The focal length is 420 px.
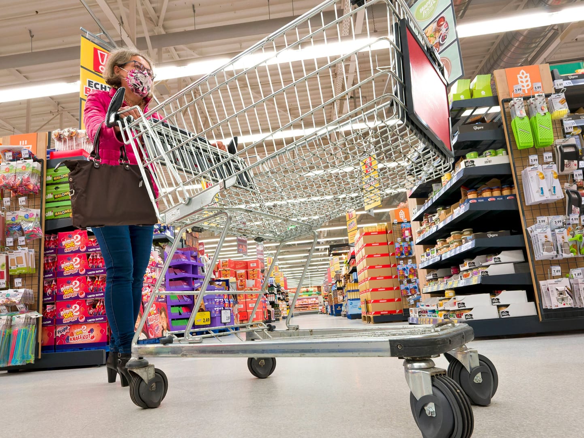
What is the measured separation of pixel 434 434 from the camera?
3.09ft

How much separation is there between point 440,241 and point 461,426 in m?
3.64

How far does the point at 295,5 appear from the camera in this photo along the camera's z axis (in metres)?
8.91

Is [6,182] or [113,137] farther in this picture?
[6,182]

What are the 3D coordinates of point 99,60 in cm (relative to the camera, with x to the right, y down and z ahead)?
(-220, -181, 474)

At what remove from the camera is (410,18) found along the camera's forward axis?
4.53ft

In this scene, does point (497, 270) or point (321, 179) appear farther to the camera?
point (497, 270)

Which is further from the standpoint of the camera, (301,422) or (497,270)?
(497,270)

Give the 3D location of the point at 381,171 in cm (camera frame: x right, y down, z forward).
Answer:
(33, -17, 152)

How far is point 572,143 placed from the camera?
3380 millimetres

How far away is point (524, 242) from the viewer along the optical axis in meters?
3.31

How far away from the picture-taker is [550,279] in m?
3.25

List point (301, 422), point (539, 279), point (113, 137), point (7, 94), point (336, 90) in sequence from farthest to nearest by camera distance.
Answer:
point (336, 90) → point (7, 94) → point (539, 279) → point (113, 137) → point (301, 422)

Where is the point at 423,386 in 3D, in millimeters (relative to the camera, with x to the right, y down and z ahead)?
(313, 401, 994)

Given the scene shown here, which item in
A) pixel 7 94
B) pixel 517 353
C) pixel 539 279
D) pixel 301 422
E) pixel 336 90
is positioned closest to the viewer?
pixel 301 422

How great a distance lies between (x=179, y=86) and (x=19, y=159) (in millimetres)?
7212

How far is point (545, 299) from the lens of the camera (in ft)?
10.4

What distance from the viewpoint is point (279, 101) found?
10.8m

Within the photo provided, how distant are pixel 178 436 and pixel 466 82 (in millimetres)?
3681

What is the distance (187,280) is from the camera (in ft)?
17.6

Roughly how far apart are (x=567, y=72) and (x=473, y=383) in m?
4.03

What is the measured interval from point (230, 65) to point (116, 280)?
1.19m

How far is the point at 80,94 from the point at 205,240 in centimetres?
2226
